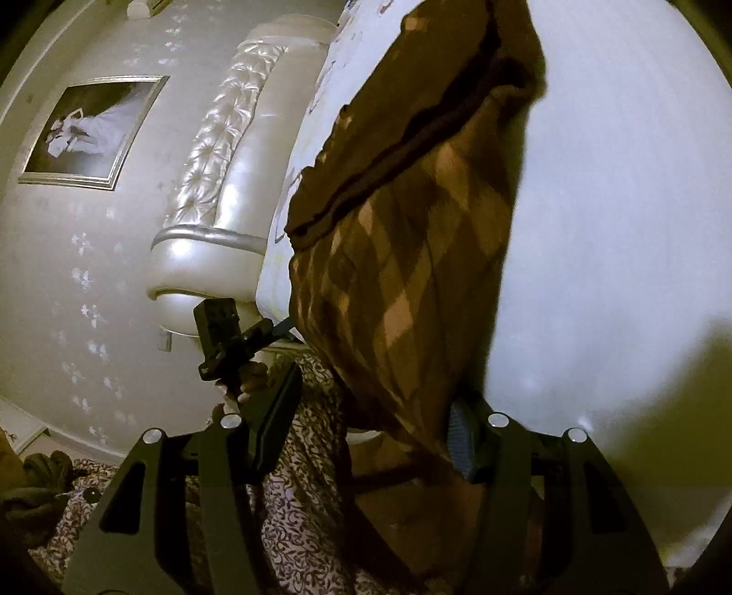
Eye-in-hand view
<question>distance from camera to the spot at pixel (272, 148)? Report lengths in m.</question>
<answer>1.087 meters</answer>
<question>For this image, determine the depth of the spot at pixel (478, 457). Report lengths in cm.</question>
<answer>6.8 centimeters</answer>
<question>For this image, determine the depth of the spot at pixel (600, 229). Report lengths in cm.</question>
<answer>7.8 centimeters</answer>
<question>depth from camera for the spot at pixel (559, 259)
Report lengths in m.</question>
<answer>0.097 meters</answer>
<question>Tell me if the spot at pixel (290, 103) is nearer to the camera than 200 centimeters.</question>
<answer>yes</answer>
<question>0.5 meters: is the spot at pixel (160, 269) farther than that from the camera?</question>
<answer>yes</answer>
